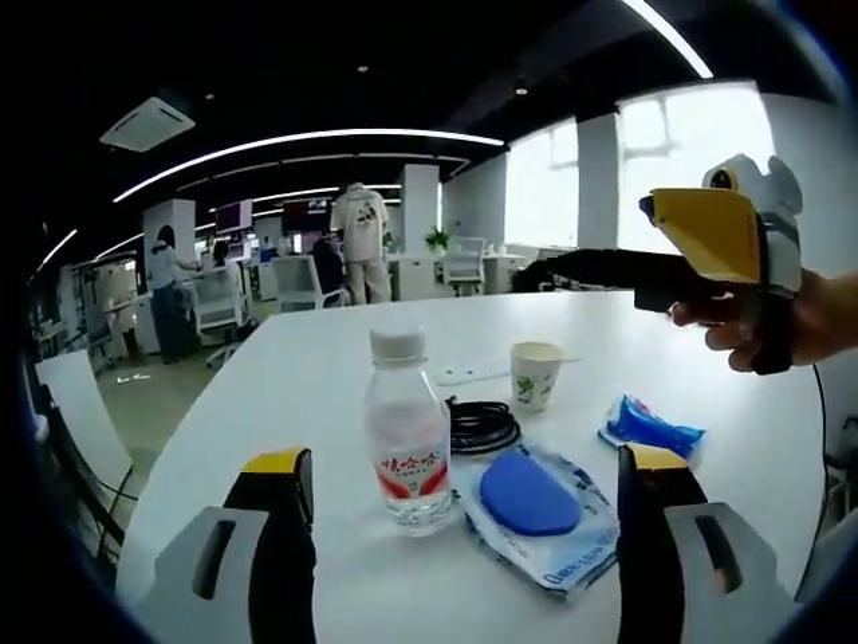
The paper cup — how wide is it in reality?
5.9 cm

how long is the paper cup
9.6 cm

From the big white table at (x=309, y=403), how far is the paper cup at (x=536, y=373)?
32.8 cm

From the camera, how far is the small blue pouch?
27.7 cm

